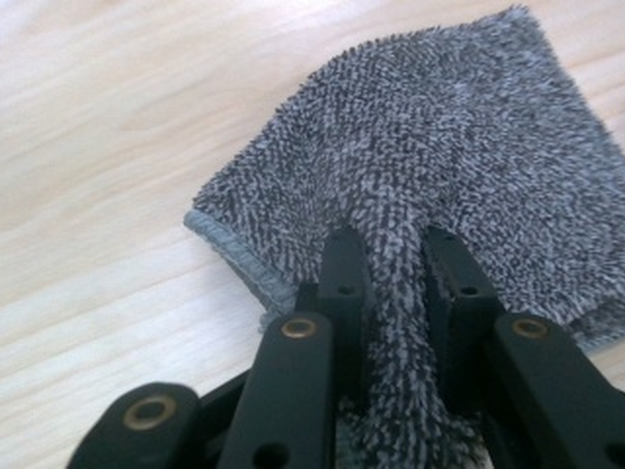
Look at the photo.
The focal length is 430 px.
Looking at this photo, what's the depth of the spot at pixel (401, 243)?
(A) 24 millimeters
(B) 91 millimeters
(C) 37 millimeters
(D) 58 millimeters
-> (B)
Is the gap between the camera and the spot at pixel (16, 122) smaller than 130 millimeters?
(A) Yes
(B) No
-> (B)
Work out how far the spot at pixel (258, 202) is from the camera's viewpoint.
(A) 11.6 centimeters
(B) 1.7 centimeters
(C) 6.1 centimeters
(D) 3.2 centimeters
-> (A)
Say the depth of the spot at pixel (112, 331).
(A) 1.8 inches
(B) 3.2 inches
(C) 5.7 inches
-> (C)
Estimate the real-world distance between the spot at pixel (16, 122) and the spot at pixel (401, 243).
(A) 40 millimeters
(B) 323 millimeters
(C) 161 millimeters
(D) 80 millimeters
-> (C)
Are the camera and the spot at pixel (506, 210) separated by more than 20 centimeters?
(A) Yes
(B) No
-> (B)
